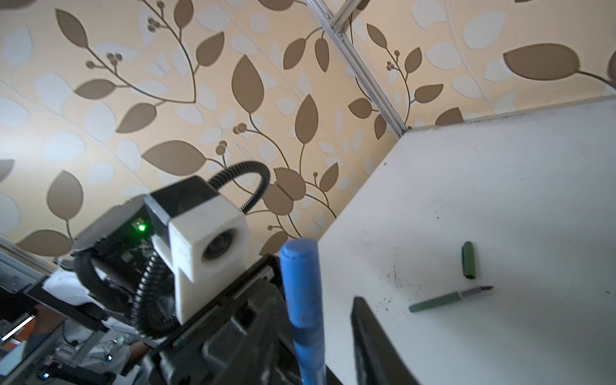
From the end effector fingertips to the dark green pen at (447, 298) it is 323 millimetres.
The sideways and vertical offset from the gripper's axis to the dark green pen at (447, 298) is 200 millimetres right and 199 millimetres down.
